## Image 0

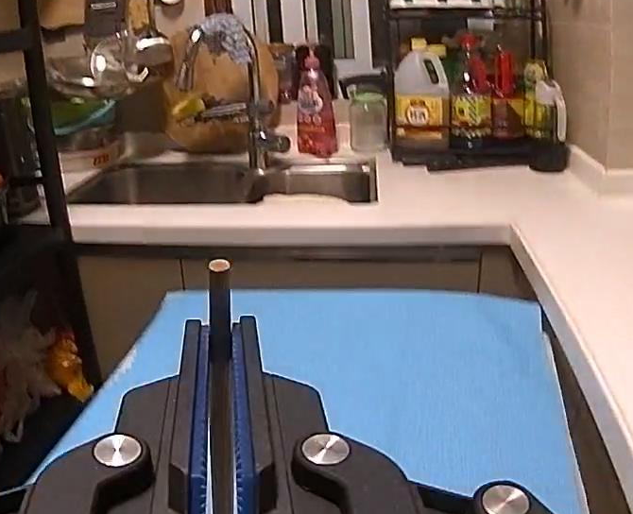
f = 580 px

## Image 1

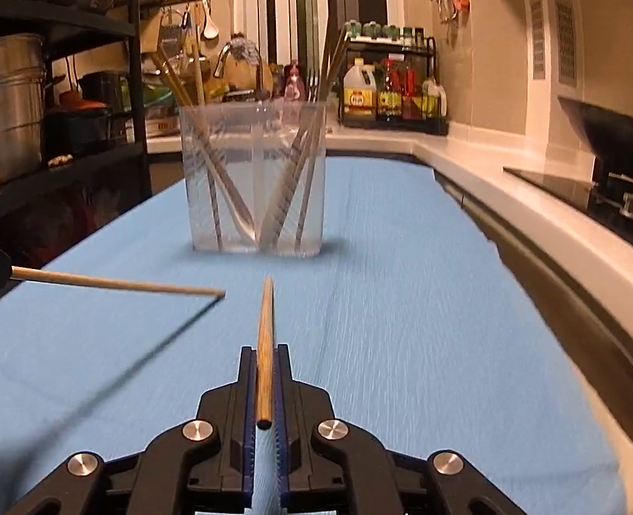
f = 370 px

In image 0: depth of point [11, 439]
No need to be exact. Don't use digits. nine hundred forty-seven millimetres
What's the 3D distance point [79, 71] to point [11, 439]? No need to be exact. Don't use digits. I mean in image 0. eight hundred seventy-seven millimetres
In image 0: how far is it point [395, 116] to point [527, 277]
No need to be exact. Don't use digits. six hundred two millimetres
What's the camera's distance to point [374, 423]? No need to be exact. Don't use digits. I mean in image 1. one hundred eighty-three millimetres
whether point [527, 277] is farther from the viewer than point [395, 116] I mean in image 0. no
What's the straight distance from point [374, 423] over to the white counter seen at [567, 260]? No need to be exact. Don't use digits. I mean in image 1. two hundred eighty-seven millimetres
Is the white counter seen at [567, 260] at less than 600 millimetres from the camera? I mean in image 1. yes
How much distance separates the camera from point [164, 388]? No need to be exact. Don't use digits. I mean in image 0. ninety-eight millimetres
